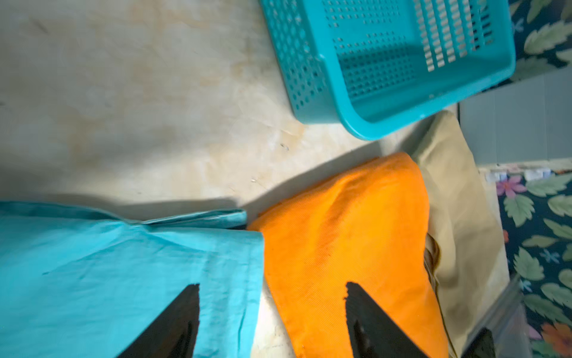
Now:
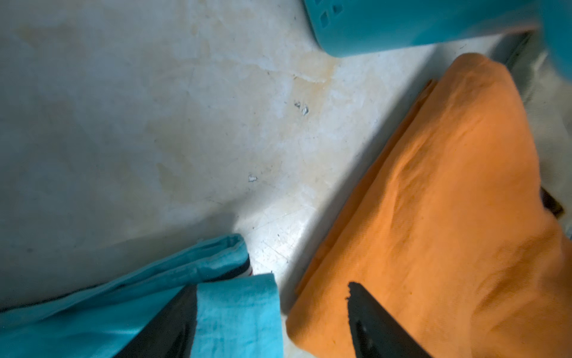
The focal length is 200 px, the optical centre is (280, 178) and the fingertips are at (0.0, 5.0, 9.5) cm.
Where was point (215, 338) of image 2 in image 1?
[225, 258]
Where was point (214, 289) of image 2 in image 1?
[229, 232]
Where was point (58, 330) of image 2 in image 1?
[150, 230]
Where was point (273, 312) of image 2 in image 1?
[259, 251]
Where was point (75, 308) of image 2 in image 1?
[156, 225]
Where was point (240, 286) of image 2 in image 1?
[243, 233]
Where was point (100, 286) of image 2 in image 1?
[168, 216]
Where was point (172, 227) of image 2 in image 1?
[208, 197]
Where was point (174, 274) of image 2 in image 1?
[207, 220]
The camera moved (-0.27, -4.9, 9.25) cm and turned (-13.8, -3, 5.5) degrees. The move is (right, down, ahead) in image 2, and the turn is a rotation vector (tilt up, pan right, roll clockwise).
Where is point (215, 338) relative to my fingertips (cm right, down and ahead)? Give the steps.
Match in image 1: (225, 258)
Lens distortion: small
Without the rotation = (225, 258) rotated by (13.8, 3, -5.5) degrees = (244, 210)
Parallax in y = 210 - 338 = -128 px
Pixels from centre = 210 - 178 = 32 px
Depth = (focal length * move down - pixels from centre * move ahead) / parallax = (200 * (-4.9) - 32 * 9.25) / (-128) = (-980 - 296) / (-128) = -1276 / (-128) = 10.0 cm
Right of the camera: about -3.2 cm
Down from the camera: about 7.5 cm
From the fingertips = (right, down, depth) - fingertips = (-3.2, 7.5, 10.0) - (0.0, 5.0, 9.5) = (-3.2, 2.5, 0.5) cm
Between the fingers? no
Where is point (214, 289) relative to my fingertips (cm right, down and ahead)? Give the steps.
Match in image 1: (229, 232)
Lens distortion: small
Without the rotation = (229, 232) rotated by (13.8, 3, -5.5) degrees = (245, 186)
Parallax in y = 186 - 289 = -103 px
Pixels from centre = 186 - 178 = 8 px
Depth = (focal length * move down - pixels from centre * move ahead) / parallax = (200 * (-4.9) - 8 * 9.25) / (-103) = (-980 - 74) / (-103) = -1054 / (-103) = 10.2 cm
Right of the camera: about -3.3 cm
Down from the camera: about 5.3 cm
From the fingertips = (right, down, depth) - fingertips = (-3.3, 5.3, 10.2) - (0.0, 5.0, 9.5) = (-3.3, 0.3, 0.7) cm
Between the fingers? maybe
